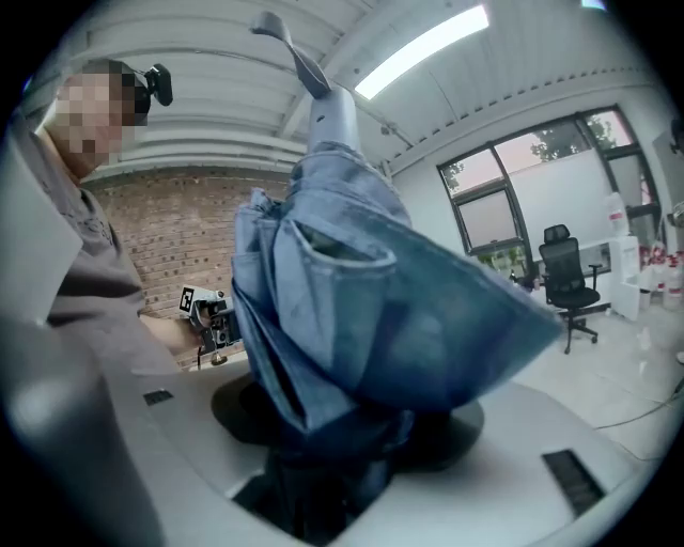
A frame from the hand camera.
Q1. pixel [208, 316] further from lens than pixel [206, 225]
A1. no

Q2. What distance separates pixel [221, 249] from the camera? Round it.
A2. 1.2 m

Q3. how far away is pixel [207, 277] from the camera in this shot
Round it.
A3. 1.1 m

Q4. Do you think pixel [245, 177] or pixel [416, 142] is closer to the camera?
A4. pixel [245, 177]

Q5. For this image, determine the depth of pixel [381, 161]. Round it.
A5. 2.5 m

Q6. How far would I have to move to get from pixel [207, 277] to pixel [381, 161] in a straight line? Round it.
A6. 3.0 m

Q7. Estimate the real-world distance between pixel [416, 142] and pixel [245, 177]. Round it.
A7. 2.5 m

